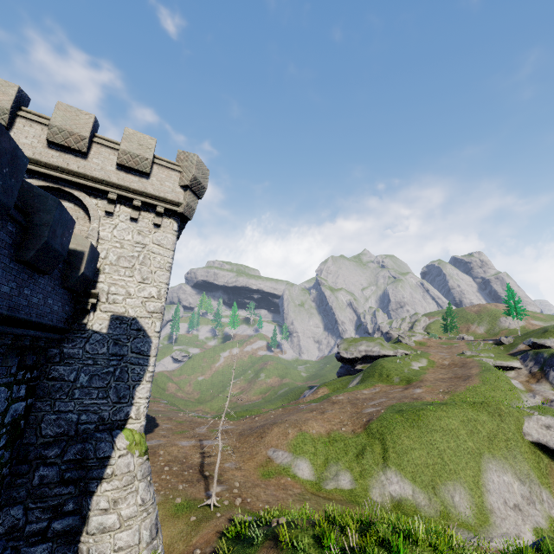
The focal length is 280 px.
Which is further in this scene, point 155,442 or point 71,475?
point 155,442

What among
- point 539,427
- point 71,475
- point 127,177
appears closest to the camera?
point 71,475

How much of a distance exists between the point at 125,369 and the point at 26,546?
18.3ft

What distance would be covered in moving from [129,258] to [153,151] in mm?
5175

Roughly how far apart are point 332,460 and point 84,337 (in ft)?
65.8

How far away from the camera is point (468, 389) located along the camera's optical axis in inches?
1139

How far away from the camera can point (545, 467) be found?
773 inches

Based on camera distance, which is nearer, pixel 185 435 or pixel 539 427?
pixel 539 427

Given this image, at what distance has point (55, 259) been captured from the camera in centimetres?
782

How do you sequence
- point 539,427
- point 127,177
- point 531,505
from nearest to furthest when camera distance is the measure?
point 127,177 < point 531,505 < point 539,427

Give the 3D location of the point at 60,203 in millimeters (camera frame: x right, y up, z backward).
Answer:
(-5789, 1953, -7395)

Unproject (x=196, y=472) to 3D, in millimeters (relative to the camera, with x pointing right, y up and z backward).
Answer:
(-5551, -13532, -19203)

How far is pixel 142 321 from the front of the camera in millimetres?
12086

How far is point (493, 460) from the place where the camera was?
65.4ft

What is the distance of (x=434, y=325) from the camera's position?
252 feet

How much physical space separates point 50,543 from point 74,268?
346 inches

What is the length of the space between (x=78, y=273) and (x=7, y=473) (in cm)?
664

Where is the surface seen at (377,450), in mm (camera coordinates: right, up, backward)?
(7913, -13618, -21734)

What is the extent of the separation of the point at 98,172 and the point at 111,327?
6742mm

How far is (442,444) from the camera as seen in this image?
20906 mm

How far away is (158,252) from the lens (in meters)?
13.1

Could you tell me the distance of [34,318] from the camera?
794 centimetres
